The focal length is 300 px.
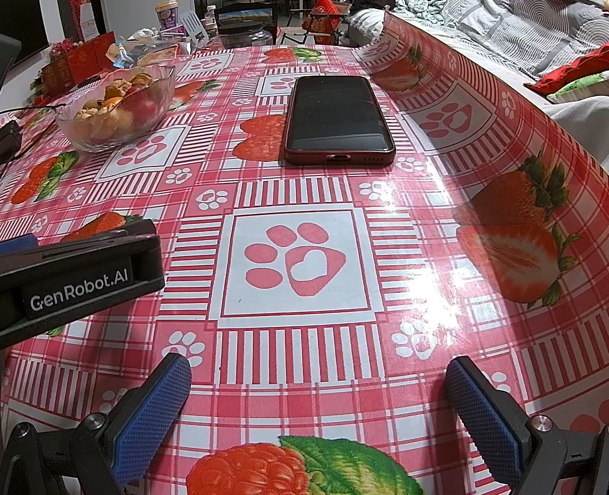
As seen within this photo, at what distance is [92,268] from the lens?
0.078 meters

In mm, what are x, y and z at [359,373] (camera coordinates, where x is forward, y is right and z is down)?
(111, 22, 49)

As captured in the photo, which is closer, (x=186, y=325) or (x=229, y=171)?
(x=186, y=325)

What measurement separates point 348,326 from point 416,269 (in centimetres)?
4.6

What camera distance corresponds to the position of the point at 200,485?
82 millimetres

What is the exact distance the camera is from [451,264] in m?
0.142

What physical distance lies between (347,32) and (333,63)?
2.469 m

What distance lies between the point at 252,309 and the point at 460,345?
9.3 centimetres

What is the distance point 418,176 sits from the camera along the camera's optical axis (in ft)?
0.620

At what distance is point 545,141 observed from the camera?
0.421 feet

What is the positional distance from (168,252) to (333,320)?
0.095 meters

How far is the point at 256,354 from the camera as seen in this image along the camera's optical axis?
11.8cm

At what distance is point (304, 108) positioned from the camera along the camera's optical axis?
0.233 meters

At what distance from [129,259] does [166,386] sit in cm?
4.4

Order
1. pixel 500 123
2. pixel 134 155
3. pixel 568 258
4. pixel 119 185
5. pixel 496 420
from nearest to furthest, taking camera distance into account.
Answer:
pixel 496 420
pixel 568 258
pixel 500 123
pixel 119 185
pixel 134 155

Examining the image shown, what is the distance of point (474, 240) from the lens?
5.88 inches

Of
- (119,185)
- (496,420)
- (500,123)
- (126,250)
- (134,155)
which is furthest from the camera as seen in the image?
(134,155)

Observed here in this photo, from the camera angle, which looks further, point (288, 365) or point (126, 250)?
point (288, 365)

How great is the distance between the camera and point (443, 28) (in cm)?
136.2

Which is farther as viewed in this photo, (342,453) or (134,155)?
(134,155)

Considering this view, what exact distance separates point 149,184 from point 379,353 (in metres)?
0.184

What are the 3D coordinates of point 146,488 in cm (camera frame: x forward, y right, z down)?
(7.8, -6.3, 9.1)

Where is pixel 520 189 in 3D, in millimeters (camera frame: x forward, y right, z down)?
(147, 128, -37)
